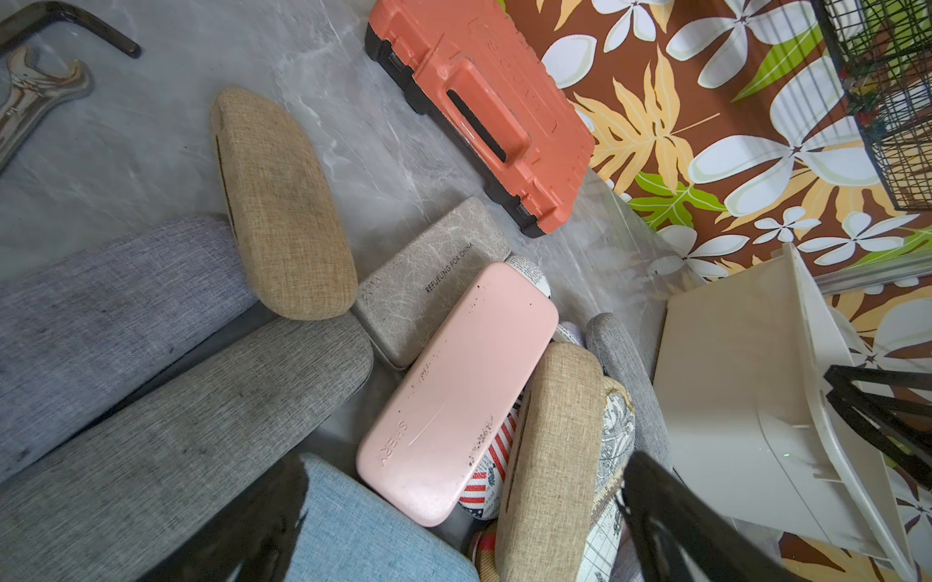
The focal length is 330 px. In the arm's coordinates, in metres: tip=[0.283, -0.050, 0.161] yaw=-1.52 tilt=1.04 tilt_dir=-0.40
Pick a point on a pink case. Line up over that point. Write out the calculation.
Pink case: at (432, 433)
Spot straight below the gripper: (334, 459)
Error right in the image ≈ 0.053 m
Error up in the image ≈ 0.013 m
Image right, in the arm's axes = (cos(yaw), sin(yaw)) = (cos(-1.52), sin(-1.52)) = (0.051, -0.999)
Image up, in the arm's axes = (-sin(yaw), cos(yaw)) = (0.999, 0.051)
Move = error right × image right + error up × image up = 0.053 × (0.051, -0.999) + 0.013 × (0.999, 0.051) = (0.016, -0.052) m
New position = tip + move = (0.283, -0.050) + (0.016, -0.052) = (0.299, -0.102) m
Length of the move = √(0.016² + (-0.052)²) = 0.054 m
Lined up to begin with (within 0.02 m)? 0.054 ≥ 0.02, so no
